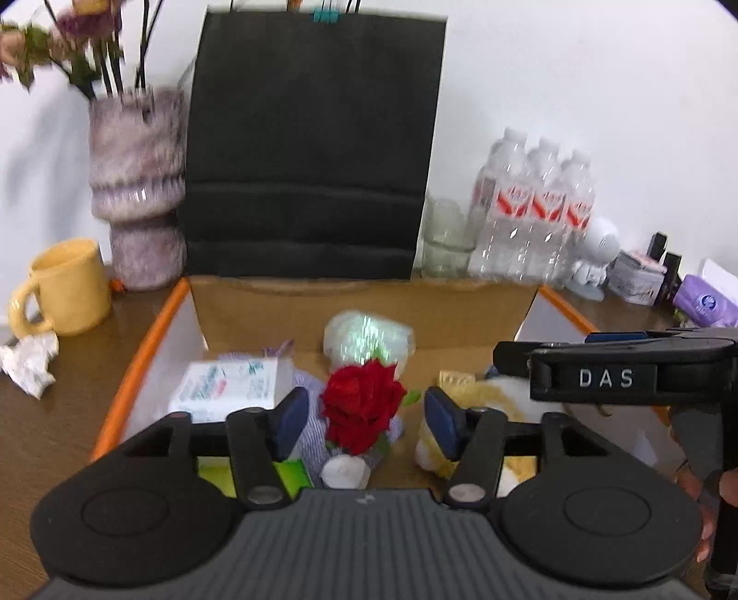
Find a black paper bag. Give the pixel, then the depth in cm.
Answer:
[313, 147], 31.4 cm

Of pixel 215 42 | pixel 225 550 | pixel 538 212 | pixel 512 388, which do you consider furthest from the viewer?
pixel 538 212

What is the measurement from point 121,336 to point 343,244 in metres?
0.26

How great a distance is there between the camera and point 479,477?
0.07 m

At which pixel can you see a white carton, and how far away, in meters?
(229,386), 0.168 meters

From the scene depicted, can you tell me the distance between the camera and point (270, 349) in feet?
0.94

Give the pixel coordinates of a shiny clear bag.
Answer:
[366,339]

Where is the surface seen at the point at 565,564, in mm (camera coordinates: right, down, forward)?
(31, 39, 36)

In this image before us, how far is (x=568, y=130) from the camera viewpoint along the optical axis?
0.42 meters

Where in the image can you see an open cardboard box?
[360,304]

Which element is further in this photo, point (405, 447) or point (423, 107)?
point (423, 107)

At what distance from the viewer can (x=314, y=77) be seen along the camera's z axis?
0.28 meters

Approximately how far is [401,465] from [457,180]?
1.299ft

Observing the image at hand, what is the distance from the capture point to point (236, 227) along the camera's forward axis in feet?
1.12

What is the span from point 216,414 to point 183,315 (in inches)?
4.42

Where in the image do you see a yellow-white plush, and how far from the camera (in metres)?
(503, 393), 0.200 metres

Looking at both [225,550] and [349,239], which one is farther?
[349,239]

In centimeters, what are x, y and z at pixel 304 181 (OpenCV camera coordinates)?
(-6.4, -13.0, 33.0)

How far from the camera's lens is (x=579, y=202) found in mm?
433

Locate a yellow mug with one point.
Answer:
[68,286]

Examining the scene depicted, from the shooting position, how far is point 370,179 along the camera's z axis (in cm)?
33.6

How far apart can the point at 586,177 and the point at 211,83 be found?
52.1cm

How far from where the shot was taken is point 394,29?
26.0 centimetres
